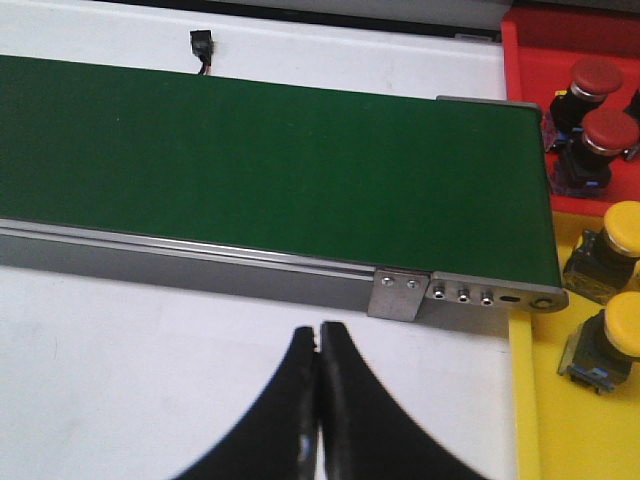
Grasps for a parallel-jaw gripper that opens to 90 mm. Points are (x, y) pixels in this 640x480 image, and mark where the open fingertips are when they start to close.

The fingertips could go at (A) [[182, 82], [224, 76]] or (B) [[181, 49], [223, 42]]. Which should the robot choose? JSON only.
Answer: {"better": "B", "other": "misses"}

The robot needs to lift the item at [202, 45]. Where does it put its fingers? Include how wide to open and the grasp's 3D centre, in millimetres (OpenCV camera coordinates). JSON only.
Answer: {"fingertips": [[182, 54], [223, 50]], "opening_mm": 41, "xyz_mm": [-116, -179, 506]}

